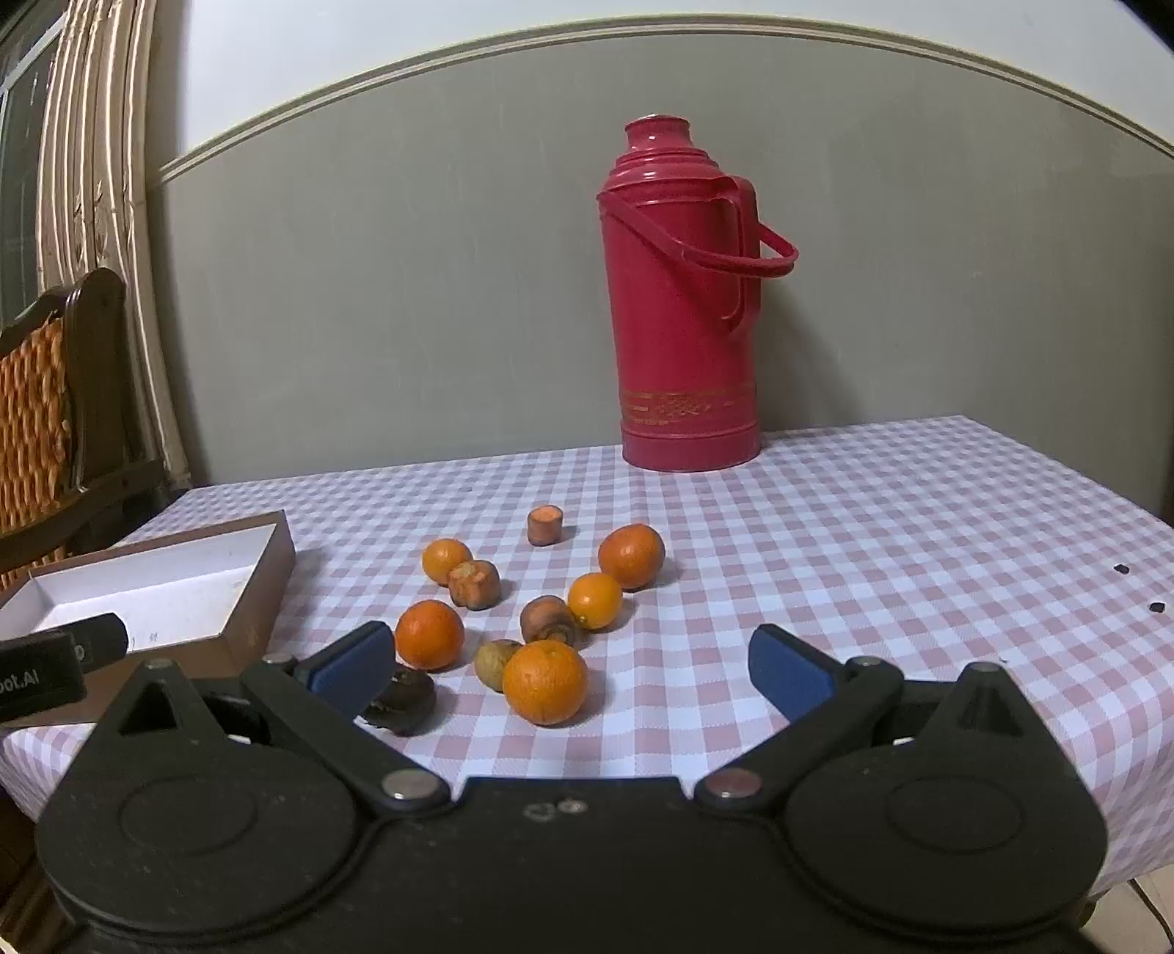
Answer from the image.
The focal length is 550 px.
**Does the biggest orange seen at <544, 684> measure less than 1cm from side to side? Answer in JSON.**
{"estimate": false}

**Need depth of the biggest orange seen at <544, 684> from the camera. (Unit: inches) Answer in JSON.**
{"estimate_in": 8.8}

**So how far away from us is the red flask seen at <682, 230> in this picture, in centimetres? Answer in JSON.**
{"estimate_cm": 45.7}

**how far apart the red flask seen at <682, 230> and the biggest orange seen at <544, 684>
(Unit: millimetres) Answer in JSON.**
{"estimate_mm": 417}

